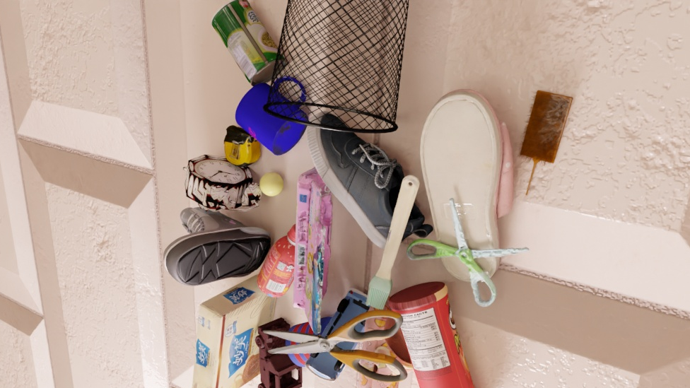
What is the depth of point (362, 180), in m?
0.886
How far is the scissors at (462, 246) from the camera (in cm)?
87.6
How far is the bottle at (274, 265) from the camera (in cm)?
110.0
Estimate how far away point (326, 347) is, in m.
0.949
